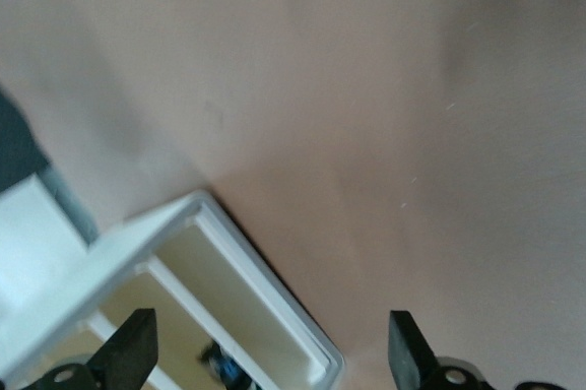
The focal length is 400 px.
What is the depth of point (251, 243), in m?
0.448
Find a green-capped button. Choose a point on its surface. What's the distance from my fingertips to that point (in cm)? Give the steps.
Where the fingertips would meet: at (273, 331), depth ≈ 16.4 cm
Green-capped button: at (234, 384), depth ≈ 42.1 cm
Forward = object depth − fingertip depth = 42.1 − 16.4 = 25.7 cm
Right of the fingertips ≈ -5.8 cm
Down from the fingertips ≈ 15.4 cm
Distance = √(forward² + right² + down²) = √(25.7² + (-5.8)² + 15.4²) = 30.5 cm
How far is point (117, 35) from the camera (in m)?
0.353
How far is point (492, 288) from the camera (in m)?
0.275
